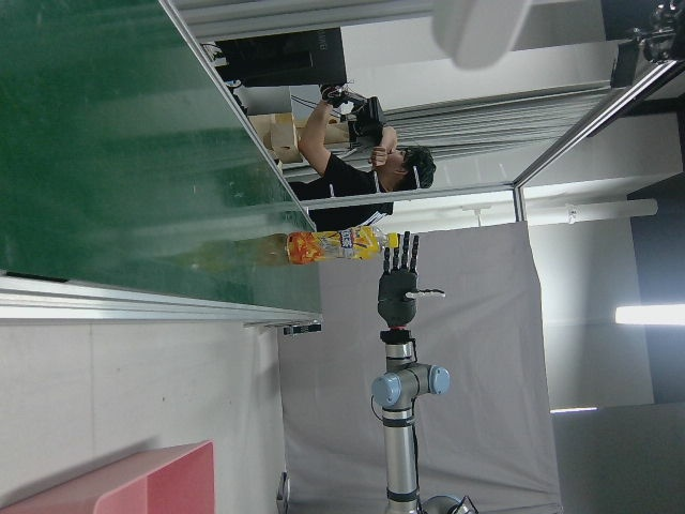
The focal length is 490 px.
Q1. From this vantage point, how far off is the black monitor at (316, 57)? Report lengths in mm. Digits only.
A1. 1303

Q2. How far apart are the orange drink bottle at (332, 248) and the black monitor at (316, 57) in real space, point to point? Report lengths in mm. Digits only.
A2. 561

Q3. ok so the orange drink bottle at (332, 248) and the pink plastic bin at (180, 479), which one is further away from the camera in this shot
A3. orange drink bottle

